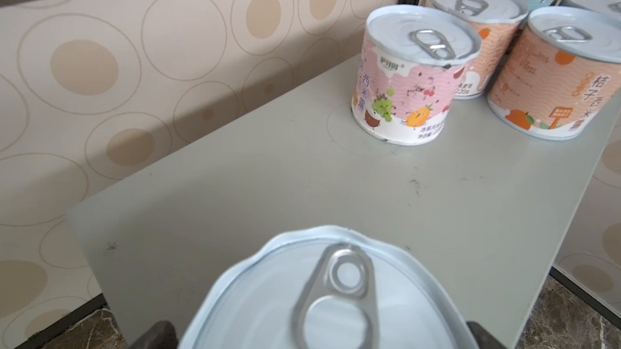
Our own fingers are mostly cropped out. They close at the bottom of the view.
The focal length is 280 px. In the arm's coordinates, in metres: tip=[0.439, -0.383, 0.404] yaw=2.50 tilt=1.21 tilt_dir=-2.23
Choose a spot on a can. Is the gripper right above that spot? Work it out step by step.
Can: at (578, 54)
Going straight down, the gripper lands at: (314, 340)
Offset right in the picture: about 0.165 m
Offset up in the picture: about 0.145 m
Picture right, in the arm's axes = (cos(yaw), sin(yaw)) = (cos(2.50), sin(2.50)) = (-0.801, 0.598)
Picture up, in the arm's axes = (-sin(yaw), cos(yaw)) = (-0.598, -0.801)
Move = offset right * picture right + offset up * picture up = 0.165 * (-0.801, 0.598) + 0.145 * (-0.598, -0.801) = (-0.219, -0.017) m
New position = tip + move = (0.439, -0.383) + (-0.219, -0.017) = (0.220, -0.400) m
Distance to move = sqrt((-0.219)^2 + (-0.017)^2) = 0.220 m
Lined up (within 0.02 m)? 0.220 >= 0.02, so no
